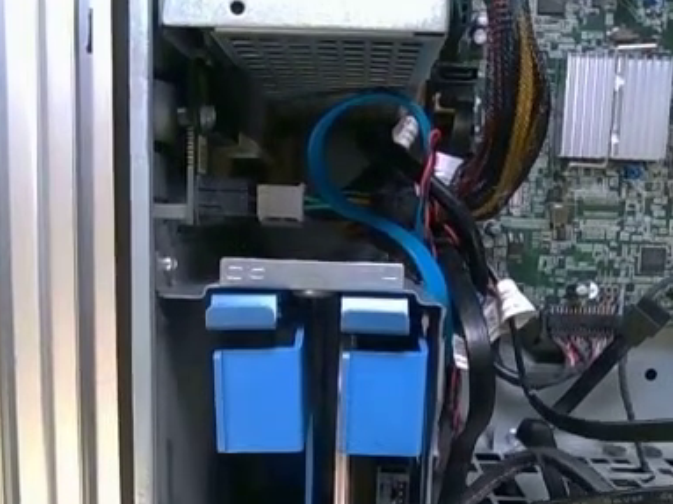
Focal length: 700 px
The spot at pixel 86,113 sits 13 inches from the camera.
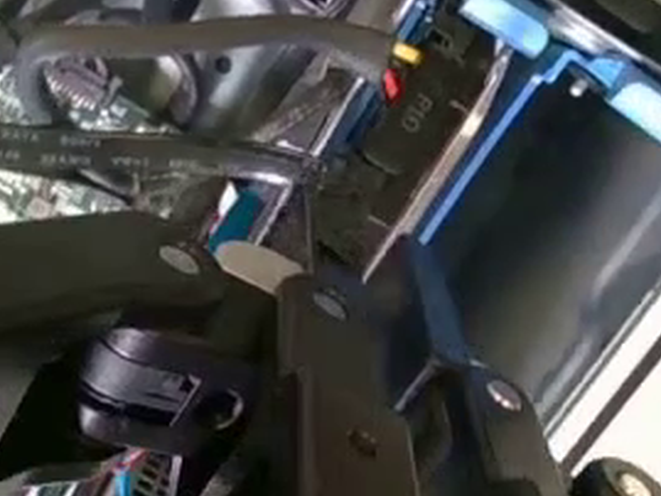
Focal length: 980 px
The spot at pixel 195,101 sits 13 inches from the camera.
